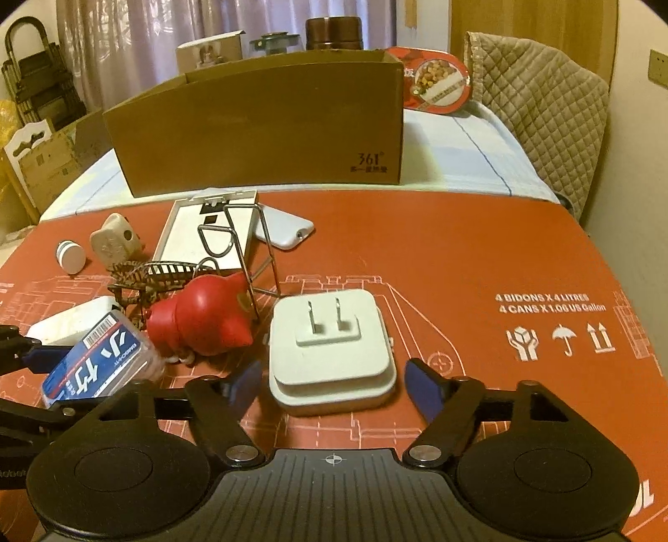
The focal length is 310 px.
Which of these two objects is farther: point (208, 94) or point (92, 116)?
point (92, 116)

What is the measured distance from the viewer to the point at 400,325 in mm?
188

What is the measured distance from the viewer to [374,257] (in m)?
0.23

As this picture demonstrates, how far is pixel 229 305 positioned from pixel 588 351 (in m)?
0.23

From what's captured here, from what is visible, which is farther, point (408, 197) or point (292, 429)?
point (408, 197)

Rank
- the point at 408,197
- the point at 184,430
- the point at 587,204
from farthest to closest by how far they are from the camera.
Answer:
the point at 587,204
the point at 408,197
the point at 184,430

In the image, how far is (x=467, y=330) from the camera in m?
0.18

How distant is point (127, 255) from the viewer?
23.1 centimetres

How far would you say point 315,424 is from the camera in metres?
0.15

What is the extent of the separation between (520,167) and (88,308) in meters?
0.50

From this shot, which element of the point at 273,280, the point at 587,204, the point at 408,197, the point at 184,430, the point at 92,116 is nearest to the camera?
the point at 184,430

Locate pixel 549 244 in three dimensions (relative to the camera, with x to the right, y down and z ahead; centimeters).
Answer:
(20.1, -4.1, 23.7)

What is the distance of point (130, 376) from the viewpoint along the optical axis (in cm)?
14.2

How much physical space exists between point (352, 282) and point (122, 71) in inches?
72.95

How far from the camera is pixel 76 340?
0.17 m

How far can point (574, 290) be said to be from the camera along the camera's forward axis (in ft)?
0.65

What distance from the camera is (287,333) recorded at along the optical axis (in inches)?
6.06

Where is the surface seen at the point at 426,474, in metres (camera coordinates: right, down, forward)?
(0.018, 0.036, 0.050)

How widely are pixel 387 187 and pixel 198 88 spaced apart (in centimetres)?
21.7

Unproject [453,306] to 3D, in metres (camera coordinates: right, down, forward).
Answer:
(0.079, 0.012, 0.196)

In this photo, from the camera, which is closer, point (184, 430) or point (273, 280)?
point (184, 430)

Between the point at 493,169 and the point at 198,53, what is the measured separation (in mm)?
556

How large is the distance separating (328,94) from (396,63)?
0.222 ft
